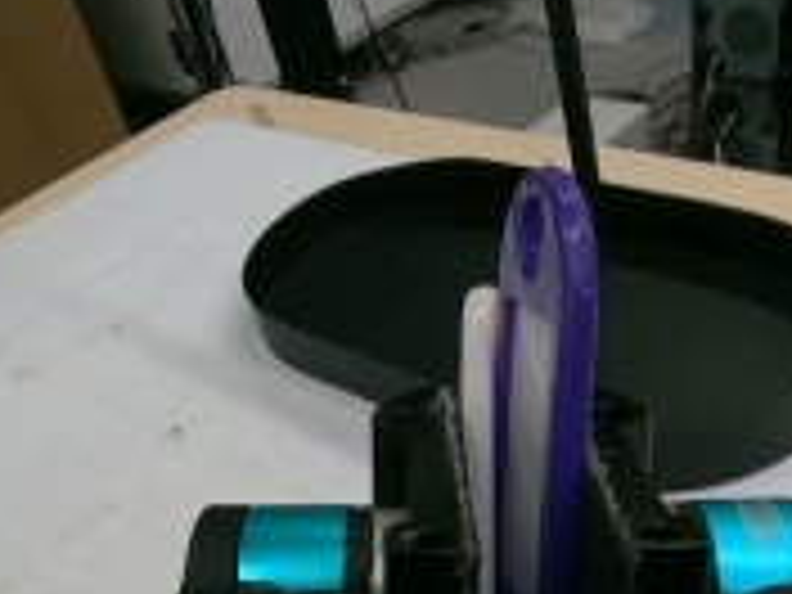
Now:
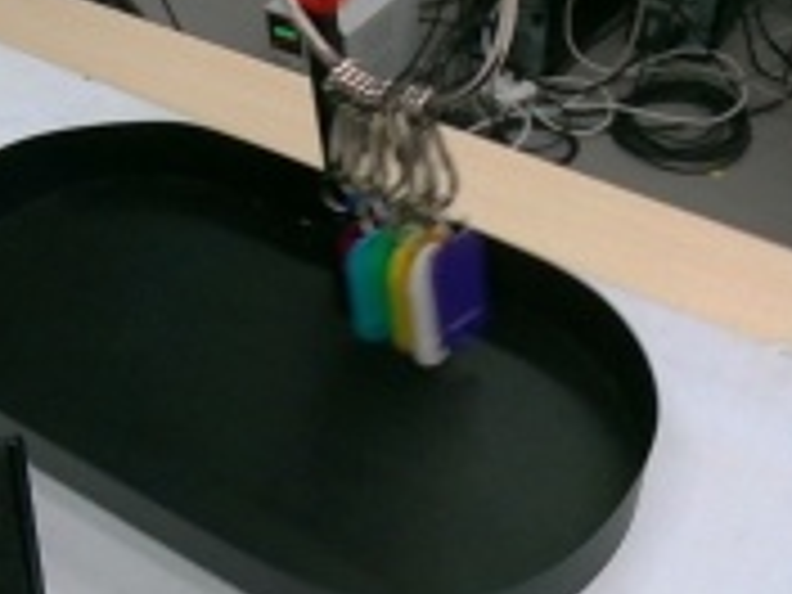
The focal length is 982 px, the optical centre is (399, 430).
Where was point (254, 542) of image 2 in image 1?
hidden
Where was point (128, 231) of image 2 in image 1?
[416, 244]
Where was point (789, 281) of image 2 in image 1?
out of view
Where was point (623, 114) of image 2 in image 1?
out of view
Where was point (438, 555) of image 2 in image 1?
[676, 429]
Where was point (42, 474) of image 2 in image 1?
[361, 398]
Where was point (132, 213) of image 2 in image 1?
[419, 232]
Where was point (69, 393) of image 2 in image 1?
[378, 347]
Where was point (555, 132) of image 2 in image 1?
out of view
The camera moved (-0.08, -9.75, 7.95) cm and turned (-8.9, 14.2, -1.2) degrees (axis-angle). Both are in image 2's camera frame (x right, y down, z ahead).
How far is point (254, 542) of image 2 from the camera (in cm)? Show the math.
Same point in image 1: hidden, so can't triangulate
Depth ≈ 31.1 cm
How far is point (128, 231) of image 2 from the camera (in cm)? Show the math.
Same point in image 1: (416, 244)
Lens distortion: small
Corrected for the turn = (416, 244) rotated by (8.9, -14.2, 1.2) degrees = (169, 69)
Shift in y = 69 − 231 = -162 px
Pixels from centre = 69 − 430 = -361 px
Depth = (focal length × move down − pixels from centre × move ahead) / shift = (982 × (-9.75) − (-361) × 7.95) / (-162) = (-9574.5 − (-2869.95)) / (-162) = -6704.55 / (-162) = 41.4 cm
